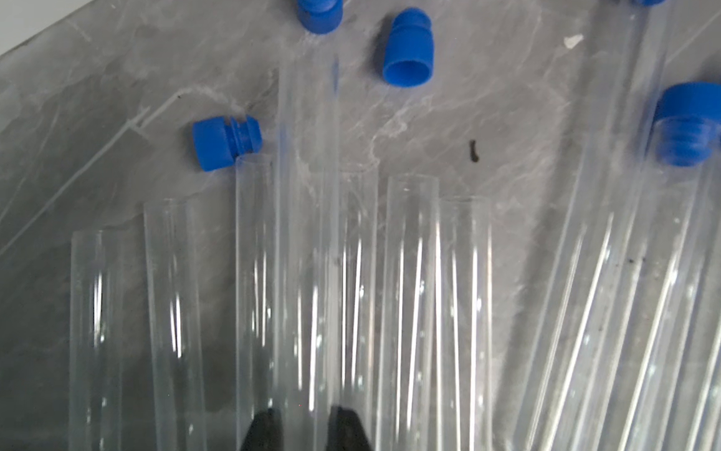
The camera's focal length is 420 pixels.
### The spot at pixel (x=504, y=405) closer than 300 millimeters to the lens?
Yes

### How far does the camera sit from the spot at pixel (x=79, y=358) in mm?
133 millimeters

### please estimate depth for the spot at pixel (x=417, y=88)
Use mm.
139 millimeters

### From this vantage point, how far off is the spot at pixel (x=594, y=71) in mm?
141 millimeters

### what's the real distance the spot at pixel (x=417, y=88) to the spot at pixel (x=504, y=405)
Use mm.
96 millimeters

